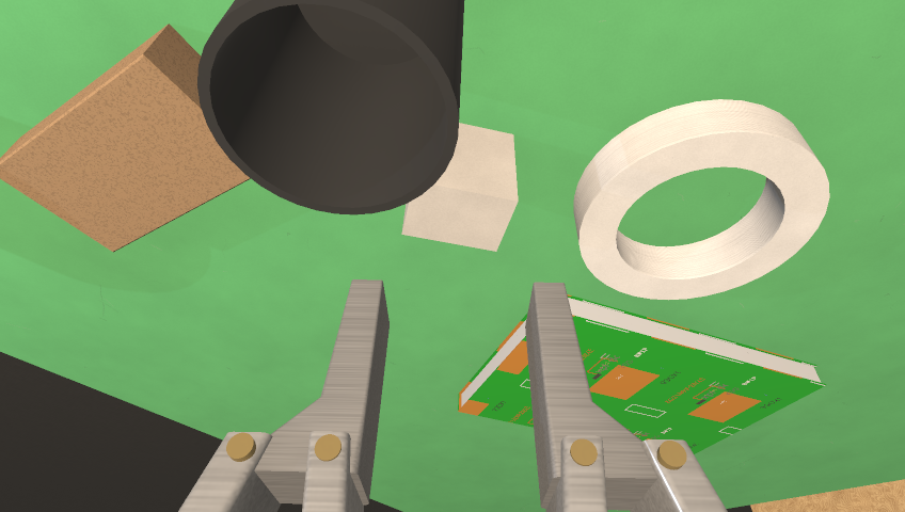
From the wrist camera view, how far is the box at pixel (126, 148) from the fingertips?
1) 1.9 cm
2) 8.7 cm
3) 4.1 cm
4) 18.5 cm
4)
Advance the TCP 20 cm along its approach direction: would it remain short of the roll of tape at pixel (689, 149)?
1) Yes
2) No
2)
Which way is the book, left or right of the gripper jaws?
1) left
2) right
2)
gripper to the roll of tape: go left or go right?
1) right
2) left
1)
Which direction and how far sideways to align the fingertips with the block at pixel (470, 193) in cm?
right by 0.4 cm
